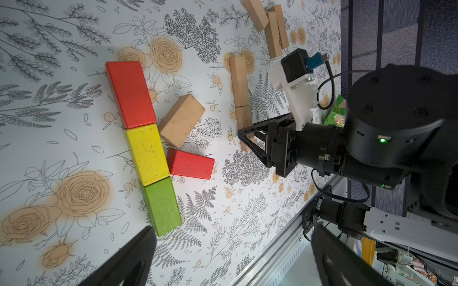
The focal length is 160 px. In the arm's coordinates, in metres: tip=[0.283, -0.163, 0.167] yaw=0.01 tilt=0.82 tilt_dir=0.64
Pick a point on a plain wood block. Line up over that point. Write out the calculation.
Plain wood block: at (182, 120)
Going straight down, the gripper lands at: (164, 186)
Error right in the image ≈ 0.022 m
Error up in the image ≈ 0.072 m
Image right, in the arm's axes = (cos(yaw), sin(yaw)) = (cos(0.01), sin(0.01)) = (1.000, 0.010)
Image up, in the arm's axes = (-sin(yaw), cos(yaw)) = (-0.010, 1.000)
Move = error right × image right + error up × image up = 0.022 × (1.000, 0.010) + 0.072 × (-0.010, 1.000) = (0.021, 0.072) m
Target = tip + move = (0.283, -0.163) + (0.021, 0.072) = (0.304, -0.091) m
Distance to move = √(0.021² + 0.072²) = 0.075 m
Already lined up (within 0.02 m)? 0.075 ≥ 0.02, so no
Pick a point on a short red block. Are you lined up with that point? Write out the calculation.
Short red block: at (191, 163)
Going straight down, the gripper lands at: (164, 186)
Error right in the image ≈ 0.034 m
Error up in the image ≈ 0.022 m
Image right, in the arm's axes = (cos(yaw), sin(yaw)) = (cos(0.01), sin(0.01)) = (1.000, 0.010)
Image up, in the arm's axes = (-sin(yaw), cos(yaw)) = (-0.010, 1.000)
Move = error right × image right + error up × image up = 0.034 × (1.000, 0.010) + 0.022 × (-0.010, 1.000) = (0.034, 0.022) m
Target = tip + move = (0.283, -0.163) + (0.034, 0.022) = (0.317, -0.141) m
Distance to move = √(0.034² + 0.022²) = 0.040 m
Lined up (within 0.02 m)? 0.040 ≥ 0.02, so no
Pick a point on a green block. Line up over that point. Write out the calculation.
Green block: at (162, 205)
Going straight down, the gripper lands at: (164, 186)
Error right in the image ≈ -0.001 m
Error up in the image ≈ -0.021 m
Image right, in the arm's axes = (cos(yaw), sin(yaw)) = (cos(0.01), sin(0.01)) = (1.000, 0.010)
Image up, in the arm's axes = (-sin(yaw), cos(yaw)) = (-0.010, 1.000)
Move = error right × image right + error up × image up = -0.001 × (1.000, 0.010) + (-0.021) × (-0.010, 1.000) = (-0.001, -0.021) m
Target = tip + move = (0.283, -0.163) + (-0.001, -0.021) = (0.282, -0.184) m
Distance to move = √((-0.001)² + (-0.021)²) = 0.021 m
Already lined up (within 0.02 m)? 0.021 ≥ 0.02, so no
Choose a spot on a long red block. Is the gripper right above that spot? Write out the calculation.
Long red block: at (130, 93)
Going straight down, the gripper lands at: (164, 186)
Error right in the image ≈ -0.032 m
Error up in the image ≈ 0.093 m
Image right, in the arm's axes = (cos(yaw), sin(yaw)) = (cos(0.01), sin(0.01)) = (1.000, 0.010)
Image up, in the arm's axes = (-sin(yaw), cos(yaw)) = (-0.010, 1.000)
Move = error right × image right + error up × image up = -0.032 × (1.000, 0.010) + 0.093 × (-0.010, 1.000) = (-0.033, 0.093) m
Target = tip + move = (0.283, -0.163) + (-0.033, 0.093) = (0.250, -0.070) m
Distance to move = √((-0.033)² + 0.093²) = 0.099 m
Lined up (within 0.02 m)? 0.099 ≥ 0.02, so no
